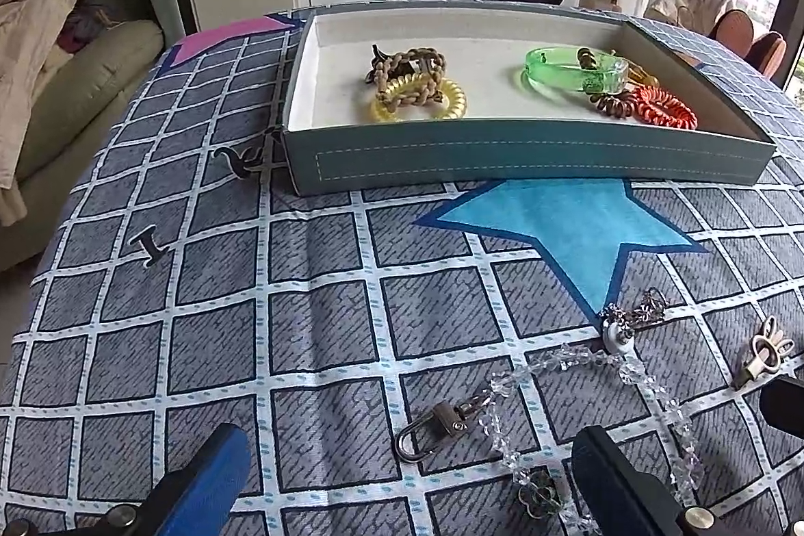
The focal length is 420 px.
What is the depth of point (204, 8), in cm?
74.9
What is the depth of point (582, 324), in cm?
14.9
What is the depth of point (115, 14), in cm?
70.3
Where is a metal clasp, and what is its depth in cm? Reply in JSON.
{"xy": [448, 418], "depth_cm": 12.7}
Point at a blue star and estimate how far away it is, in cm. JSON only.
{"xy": [585, 226], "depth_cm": 17.7}
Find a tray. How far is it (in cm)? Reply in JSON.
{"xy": [516, 131], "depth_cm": 16.9}
